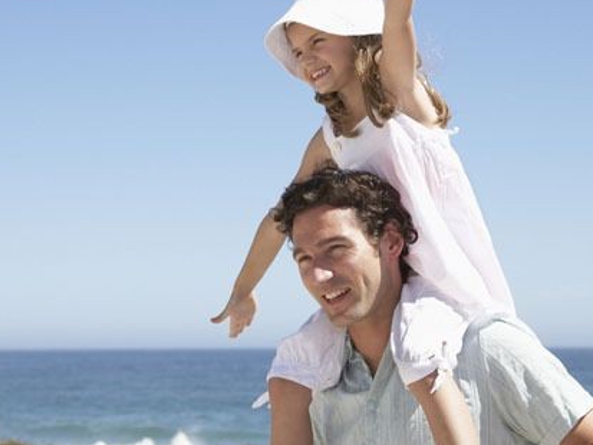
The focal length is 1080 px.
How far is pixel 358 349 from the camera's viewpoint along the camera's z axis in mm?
2181

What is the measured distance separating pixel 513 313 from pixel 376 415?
13.1 inches

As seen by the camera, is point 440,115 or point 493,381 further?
point 440,115

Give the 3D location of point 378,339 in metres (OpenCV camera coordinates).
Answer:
(0.16, 0.23, 2.13)

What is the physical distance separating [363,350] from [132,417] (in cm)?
4514

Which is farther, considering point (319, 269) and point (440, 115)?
point (440, 115)

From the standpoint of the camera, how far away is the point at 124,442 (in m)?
36.8

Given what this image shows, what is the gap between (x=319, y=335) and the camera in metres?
2.18

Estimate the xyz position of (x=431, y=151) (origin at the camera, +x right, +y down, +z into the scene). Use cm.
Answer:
(28, -15, 231)

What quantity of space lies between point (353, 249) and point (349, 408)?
32 centimetres

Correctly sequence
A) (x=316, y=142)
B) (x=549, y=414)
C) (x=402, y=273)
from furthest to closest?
(x=316, y=142), (x=402, y=273), (x=549, y=414)

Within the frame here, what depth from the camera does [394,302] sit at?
2162mm

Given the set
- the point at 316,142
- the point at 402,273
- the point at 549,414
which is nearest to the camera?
the point at 549,414

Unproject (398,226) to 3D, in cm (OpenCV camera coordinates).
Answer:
(20, 1, 215)

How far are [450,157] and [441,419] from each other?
0.63 metres

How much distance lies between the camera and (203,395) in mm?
58310

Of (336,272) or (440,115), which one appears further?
(440,115)

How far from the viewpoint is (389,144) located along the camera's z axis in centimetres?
232

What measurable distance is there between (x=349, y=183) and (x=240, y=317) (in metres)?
0.90

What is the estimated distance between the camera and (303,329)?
2.20 m

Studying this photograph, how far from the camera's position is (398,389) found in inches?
81.5

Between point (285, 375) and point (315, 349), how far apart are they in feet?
0.26

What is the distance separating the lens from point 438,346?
1.94 metres
